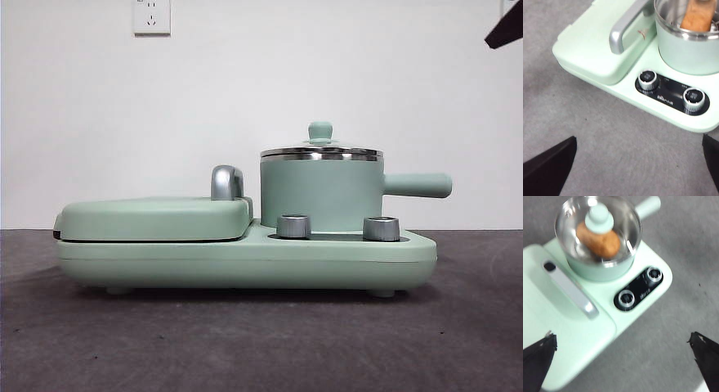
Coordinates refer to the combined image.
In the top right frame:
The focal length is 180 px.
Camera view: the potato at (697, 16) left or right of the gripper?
right
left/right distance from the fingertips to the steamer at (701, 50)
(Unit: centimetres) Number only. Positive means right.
9
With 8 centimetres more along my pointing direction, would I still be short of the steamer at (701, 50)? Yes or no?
yes
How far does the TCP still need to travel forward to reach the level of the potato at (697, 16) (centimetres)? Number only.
21
